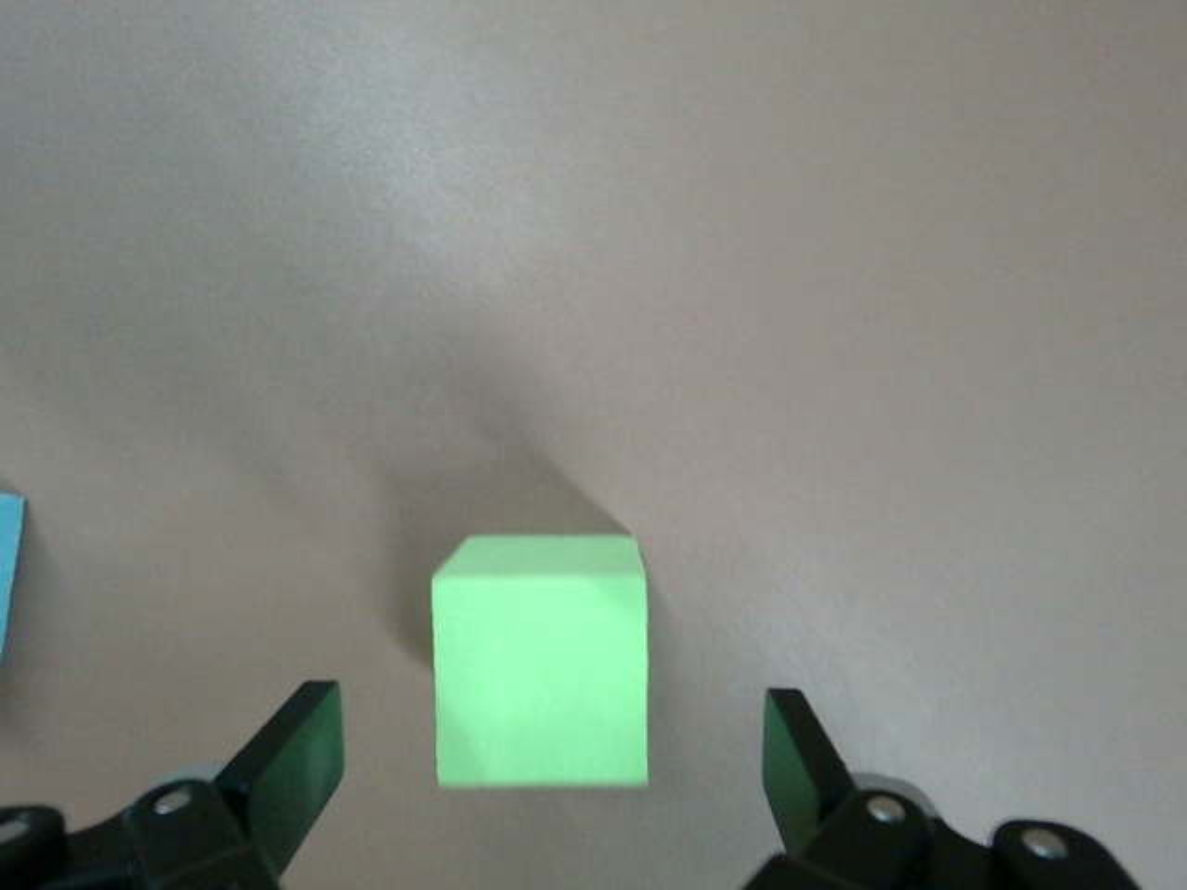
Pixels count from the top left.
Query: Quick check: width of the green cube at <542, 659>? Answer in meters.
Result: 0.059
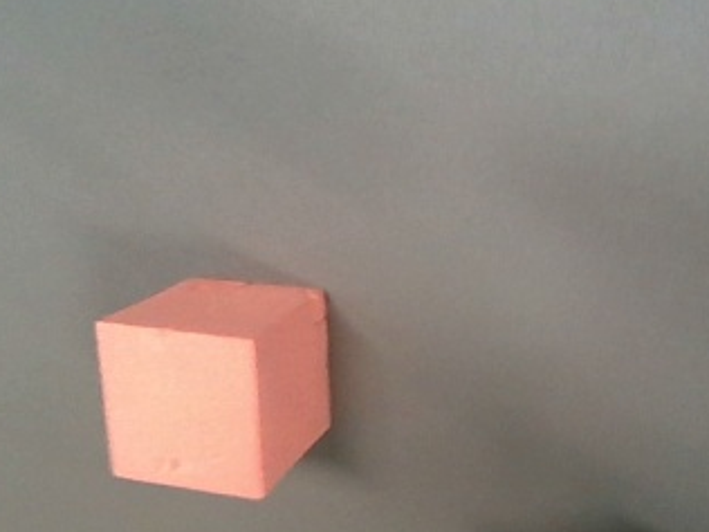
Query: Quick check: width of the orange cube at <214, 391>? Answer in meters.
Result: 0.086
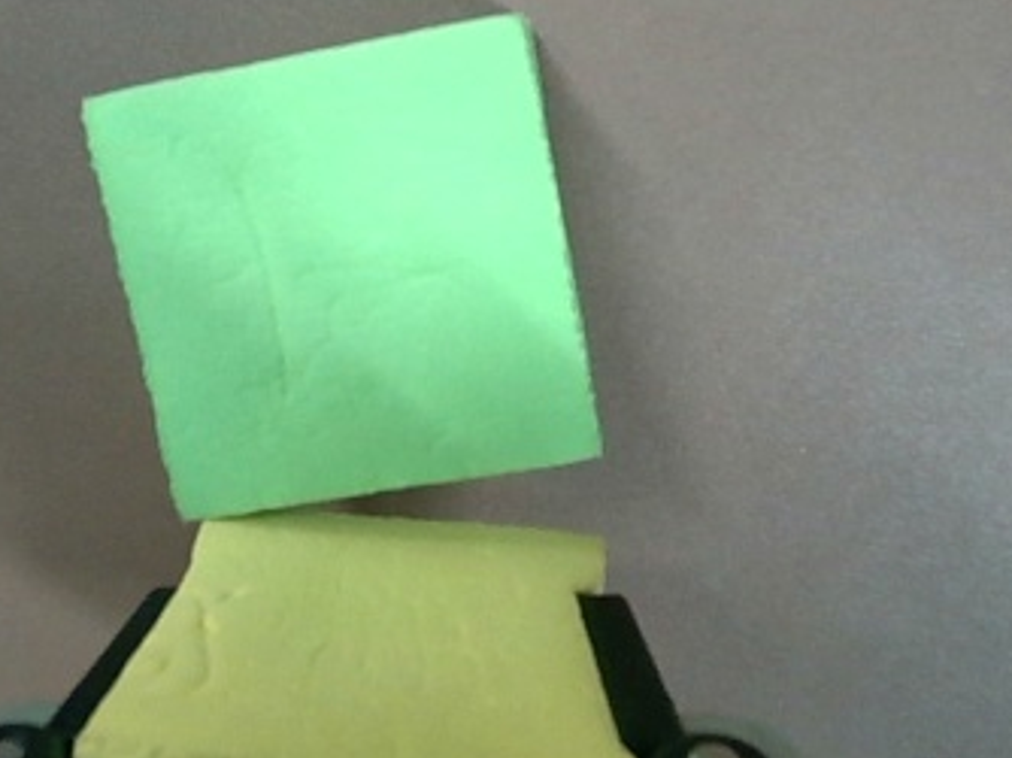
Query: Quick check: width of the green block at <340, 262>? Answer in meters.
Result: 0.059
